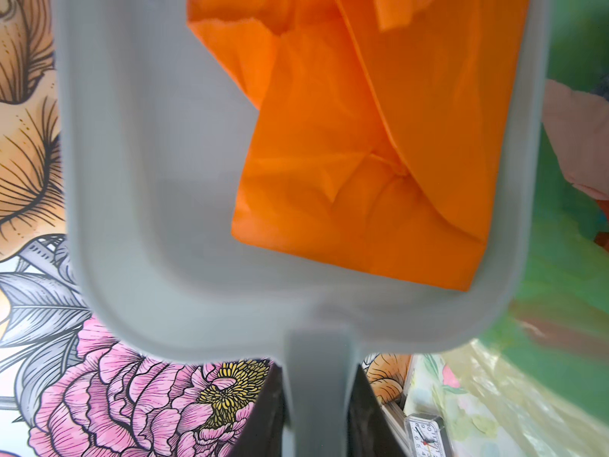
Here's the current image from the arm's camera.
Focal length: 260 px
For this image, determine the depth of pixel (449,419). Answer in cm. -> 38.5
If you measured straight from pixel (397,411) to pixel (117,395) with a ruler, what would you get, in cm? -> 46.0
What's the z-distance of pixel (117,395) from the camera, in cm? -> 28.8
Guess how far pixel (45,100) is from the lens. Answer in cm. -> 20.7
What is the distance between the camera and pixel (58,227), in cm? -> 22.9
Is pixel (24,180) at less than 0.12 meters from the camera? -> no
